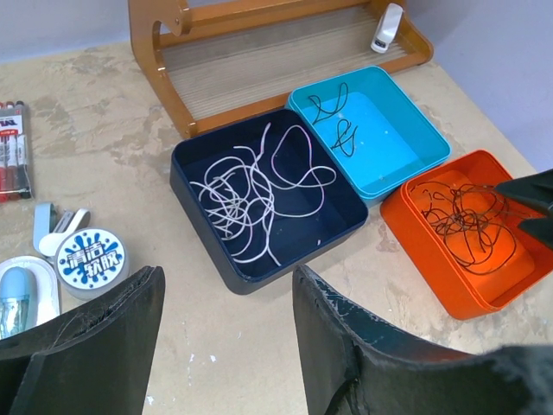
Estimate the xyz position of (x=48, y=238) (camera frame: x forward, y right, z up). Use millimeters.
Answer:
(363, -235, -32)

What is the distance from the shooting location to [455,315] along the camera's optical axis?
48.0 cm

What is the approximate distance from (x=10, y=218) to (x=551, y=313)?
27.43 inches

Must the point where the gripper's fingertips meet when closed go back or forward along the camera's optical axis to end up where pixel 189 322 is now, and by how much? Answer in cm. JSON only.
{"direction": "forward", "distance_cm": 24.5}

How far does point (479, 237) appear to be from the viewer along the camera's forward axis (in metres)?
0.557

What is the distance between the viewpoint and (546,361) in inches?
1.34

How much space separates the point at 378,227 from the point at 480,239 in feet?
0.522

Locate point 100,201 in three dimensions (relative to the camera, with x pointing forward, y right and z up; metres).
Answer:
(0.424, -0.209, 0.007)

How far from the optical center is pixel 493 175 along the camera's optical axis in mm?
567

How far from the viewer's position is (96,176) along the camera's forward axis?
1.434ft

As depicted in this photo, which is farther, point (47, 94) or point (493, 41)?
point (493, 41)

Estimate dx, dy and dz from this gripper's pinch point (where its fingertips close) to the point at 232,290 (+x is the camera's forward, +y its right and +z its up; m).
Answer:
(0.271, -0.030, -0.068)

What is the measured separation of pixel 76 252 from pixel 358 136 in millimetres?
429

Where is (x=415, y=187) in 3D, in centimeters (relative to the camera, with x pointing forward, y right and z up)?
(56.4, 20.3, 3.0)

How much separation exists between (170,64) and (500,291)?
0.566 metres

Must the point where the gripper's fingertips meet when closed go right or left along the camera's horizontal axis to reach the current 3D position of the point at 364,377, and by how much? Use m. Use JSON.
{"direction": "right", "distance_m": 0.034}

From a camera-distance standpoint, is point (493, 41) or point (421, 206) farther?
point (493, 41)

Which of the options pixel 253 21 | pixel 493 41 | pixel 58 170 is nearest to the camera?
pixel 58 170

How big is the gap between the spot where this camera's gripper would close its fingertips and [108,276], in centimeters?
22.4

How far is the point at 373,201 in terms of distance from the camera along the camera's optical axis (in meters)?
0.501

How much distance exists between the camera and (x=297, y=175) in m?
0.517

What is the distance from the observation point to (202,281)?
41.6 cm

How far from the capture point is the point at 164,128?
0.497 metres

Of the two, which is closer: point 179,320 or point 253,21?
point 179,320

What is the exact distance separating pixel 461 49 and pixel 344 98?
0.961ft

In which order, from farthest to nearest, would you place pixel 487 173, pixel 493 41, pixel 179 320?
pixel 493 41 → pixel 487 173 → pixel 179 320

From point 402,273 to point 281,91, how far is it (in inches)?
12.76
